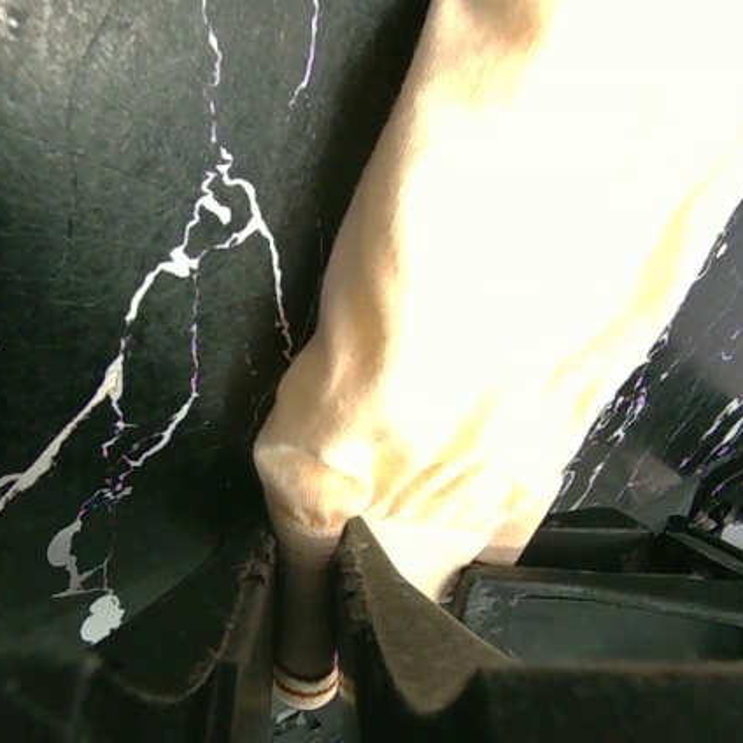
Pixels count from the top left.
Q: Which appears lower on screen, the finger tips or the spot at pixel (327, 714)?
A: The spot at pixel (327, 714).
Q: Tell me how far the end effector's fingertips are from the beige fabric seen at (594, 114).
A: 8.7 centimetres.
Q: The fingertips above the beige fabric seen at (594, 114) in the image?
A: No.
